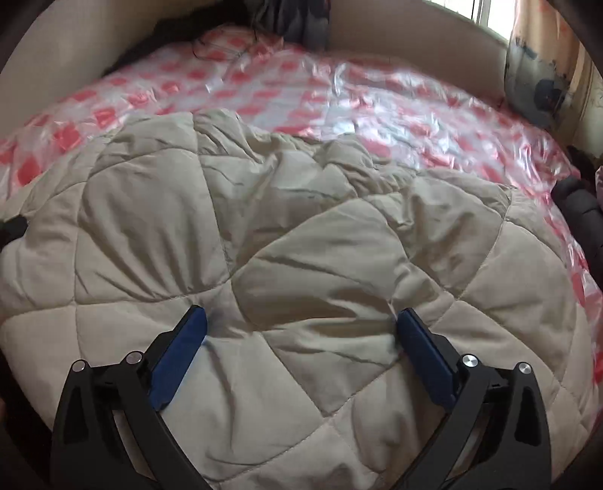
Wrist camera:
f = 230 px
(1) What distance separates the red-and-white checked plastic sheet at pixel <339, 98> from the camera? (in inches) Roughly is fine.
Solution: The range from the camera to the red-and-white checked plastic sheet at pixel <339, 98> is 18 in.
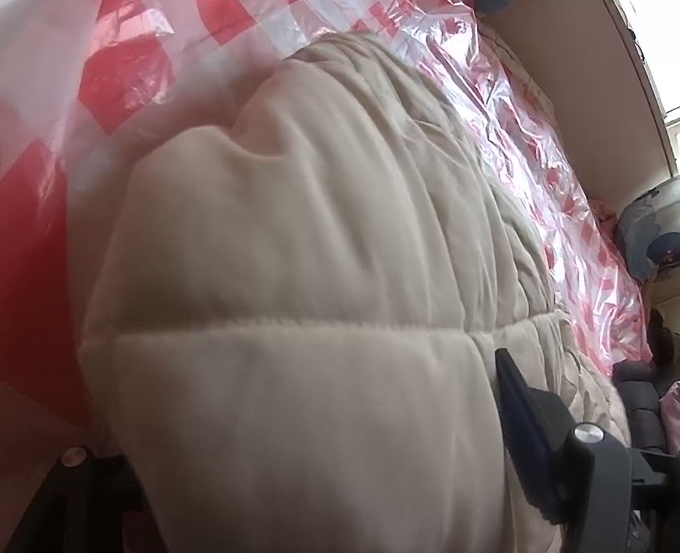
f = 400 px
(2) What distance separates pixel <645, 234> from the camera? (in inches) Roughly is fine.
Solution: The range from the camera to pixel <645, 234> is 43 in.
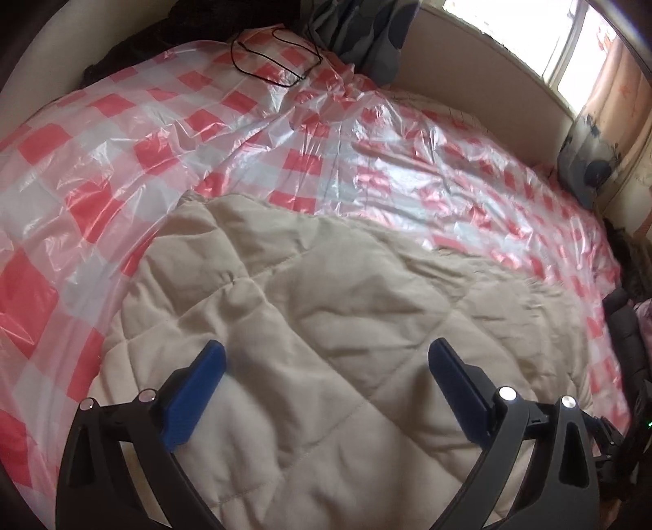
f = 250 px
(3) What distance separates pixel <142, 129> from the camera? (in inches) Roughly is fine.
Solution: The range from the camera to pixel <142, 129> is 8 in.
